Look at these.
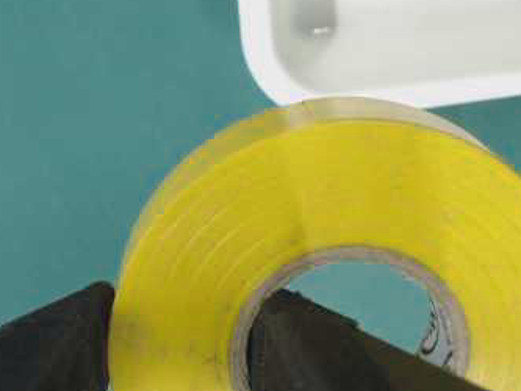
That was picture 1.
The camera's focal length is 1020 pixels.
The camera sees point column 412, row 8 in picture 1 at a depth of 393 millimeters.
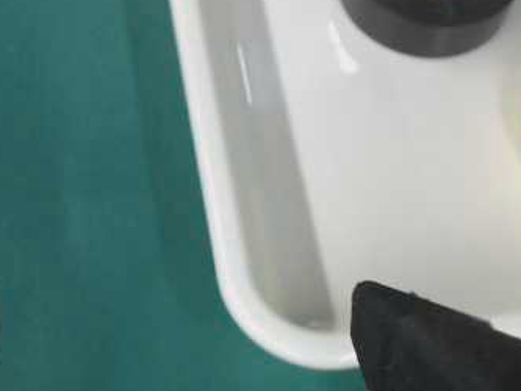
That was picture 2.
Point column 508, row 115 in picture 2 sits 383 millimeters from the camera.
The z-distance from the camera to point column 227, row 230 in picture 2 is 302 millimeters.
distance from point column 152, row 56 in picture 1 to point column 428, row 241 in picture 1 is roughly 253 millimeters
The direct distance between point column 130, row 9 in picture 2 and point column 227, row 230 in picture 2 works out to 122 millimeters.
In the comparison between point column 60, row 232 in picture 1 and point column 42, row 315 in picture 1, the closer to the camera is point column 42, row 315 in picture 1.
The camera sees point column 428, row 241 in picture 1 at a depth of 140 millimeters.
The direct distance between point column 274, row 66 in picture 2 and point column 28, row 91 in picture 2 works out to 90 millimeters.
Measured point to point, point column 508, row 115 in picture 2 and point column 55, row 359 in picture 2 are 187 millimeters apart.
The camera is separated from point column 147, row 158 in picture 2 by 355 millimeters.
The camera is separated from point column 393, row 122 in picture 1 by 133 millimeters.
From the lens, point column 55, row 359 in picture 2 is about 316 millimeters away.
